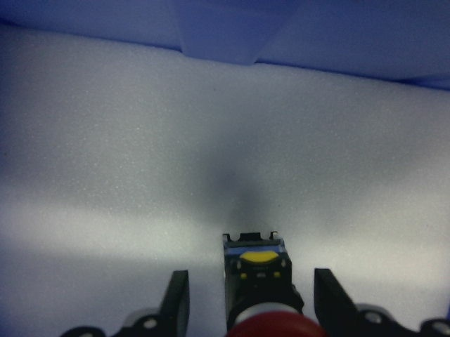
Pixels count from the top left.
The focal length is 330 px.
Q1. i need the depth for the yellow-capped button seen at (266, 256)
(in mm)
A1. 135

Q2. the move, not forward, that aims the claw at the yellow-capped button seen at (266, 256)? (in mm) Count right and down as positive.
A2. (+5, -24)

